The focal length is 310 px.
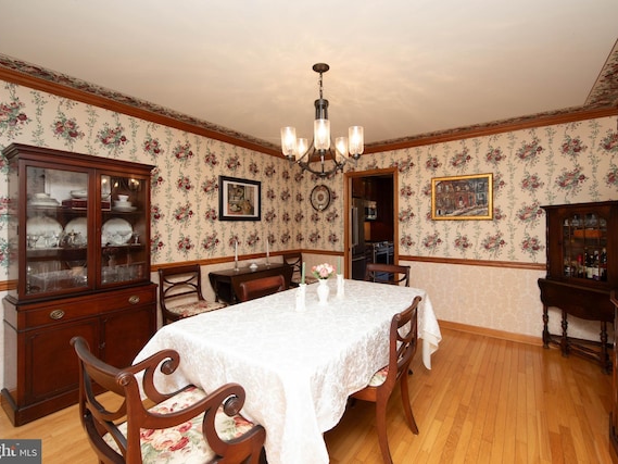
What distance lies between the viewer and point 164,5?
1.56m

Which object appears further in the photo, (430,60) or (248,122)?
(248,122)

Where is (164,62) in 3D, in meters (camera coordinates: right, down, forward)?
(-0.98, -1.15, 2.09)

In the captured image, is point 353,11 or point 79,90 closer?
point 353,11

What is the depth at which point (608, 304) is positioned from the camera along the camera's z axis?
2.54 m

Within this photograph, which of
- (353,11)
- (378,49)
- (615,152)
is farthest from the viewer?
(615,152)

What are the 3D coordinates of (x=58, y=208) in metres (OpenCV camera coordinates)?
(-1.83, -0.18, 2.27)

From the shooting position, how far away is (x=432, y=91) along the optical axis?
253 cm

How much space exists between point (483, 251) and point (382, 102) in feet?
6.92

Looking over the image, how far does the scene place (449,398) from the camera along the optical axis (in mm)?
2273

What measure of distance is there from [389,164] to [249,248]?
7.29 feet

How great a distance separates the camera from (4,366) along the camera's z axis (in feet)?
7.36

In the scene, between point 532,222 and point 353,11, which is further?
point 532,222

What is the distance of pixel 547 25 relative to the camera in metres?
1.69

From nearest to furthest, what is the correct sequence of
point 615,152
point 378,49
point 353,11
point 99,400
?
point 353,11
point 378,49
point 99,400
point 615,152

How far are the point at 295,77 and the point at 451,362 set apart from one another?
9.32ft

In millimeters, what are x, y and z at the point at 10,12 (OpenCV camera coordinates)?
(-1551, -1140, 1614)

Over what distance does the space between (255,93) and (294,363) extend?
7.22 ft

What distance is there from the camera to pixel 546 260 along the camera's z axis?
10.0 ft

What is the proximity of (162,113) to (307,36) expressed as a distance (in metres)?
1.91

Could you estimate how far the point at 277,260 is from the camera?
4.58m

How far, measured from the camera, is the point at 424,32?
176 centimetres

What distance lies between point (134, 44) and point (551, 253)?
388cm
